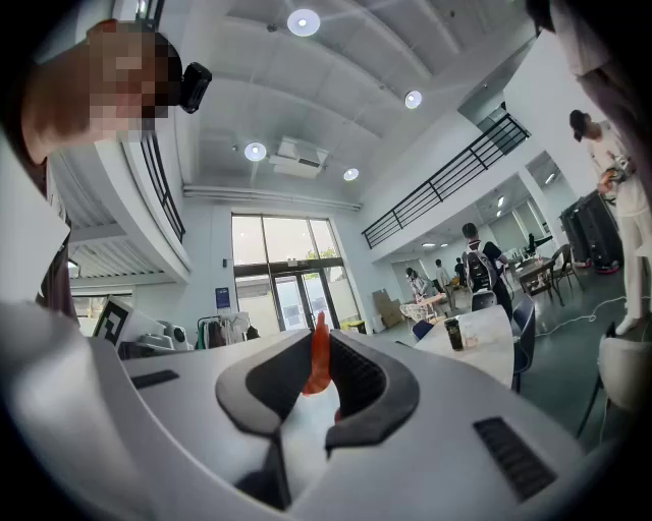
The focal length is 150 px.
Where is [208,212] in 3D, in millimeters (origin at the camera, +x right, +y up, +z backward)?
(-3176, 1232, -3533)

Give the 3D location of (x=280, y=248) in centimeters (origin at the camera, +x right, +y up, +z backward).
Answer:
(-129.5, 24.5, -445.0)

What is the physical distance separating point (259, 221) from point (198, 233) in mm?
1792

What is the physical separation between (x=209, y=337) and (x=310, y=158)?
15.233 feet

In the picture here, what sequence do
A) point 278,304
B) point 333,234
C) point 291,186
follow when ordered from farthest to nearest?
point 333,234 > point 291,186 > point 278,304

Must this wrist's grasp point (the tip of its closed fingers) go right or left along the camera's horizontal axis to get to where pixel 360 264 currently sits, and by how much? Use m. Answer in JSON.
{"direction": "right", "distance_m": 1.259}

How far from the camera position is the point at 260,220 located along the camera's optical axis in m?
4.496

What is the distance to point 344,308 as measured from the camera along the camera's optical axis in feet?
15.127

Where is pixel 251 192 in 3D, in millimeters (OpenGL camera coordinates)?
(-2081, 1832, -3942)

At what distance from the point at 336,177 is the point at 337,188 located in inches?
24.85

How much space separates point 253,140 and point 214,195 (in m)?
1.796

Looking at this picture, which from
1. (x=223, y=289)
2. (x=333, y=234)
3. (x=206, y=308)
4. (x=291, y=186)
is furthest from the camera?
(x=333, y=234)

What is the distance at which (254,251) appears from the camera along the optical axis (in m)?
4.035

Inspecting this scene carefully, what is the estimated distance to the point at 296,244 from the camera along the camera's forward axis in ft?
15.658

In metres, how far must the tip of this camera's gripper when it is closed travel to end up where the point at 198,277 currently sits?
4.025

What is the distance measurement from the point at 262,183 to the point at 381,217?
4145 mm

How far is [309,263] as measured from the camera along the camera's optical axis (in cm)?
470.8

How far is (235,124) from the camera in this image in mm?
2672

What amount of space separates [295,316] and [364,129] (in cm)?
573.4

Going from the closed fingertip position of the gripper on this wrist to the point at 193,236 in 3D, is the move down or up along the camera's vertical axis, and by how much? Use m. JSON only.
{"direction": "up", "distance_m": 0.565}

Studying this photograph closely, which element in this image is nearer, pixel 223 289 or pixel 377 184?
pixel 223 289

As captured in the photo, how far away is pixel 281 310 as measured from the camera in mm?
3843

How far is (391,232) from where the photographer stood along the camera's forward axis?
503.2 centimetres

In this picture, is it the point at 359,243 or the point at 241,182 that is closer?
the point at 241,182

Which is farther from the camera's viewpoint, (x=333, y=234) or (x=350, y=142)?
(x=333, y=234)

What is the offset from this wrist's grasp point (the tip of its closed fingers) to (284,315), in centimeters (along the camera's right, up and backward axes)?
(-103.6, -150.6, -372.6)

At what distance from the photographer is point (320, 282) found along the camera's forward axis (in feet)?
15.350
